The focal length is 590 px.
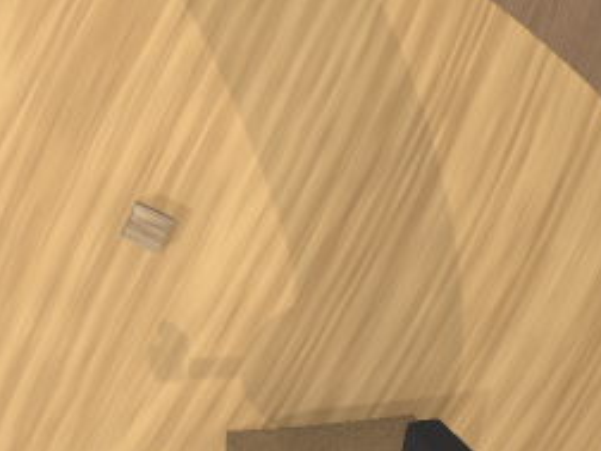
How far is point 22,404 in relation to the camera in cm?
32.1

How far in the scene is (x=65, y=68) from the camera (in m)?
0.29

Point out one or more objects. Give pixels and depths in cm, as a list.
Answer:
- block [146, 227]: 31.1 cm

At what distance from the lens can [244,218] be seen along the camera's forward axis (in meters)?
0.34

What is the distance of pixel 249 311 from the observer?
349 millimetres

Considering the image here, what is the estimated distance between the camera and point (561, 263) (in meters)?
0.41

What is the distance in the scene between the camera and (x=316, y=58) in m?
0.33

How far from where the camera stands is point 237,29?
0.32 m
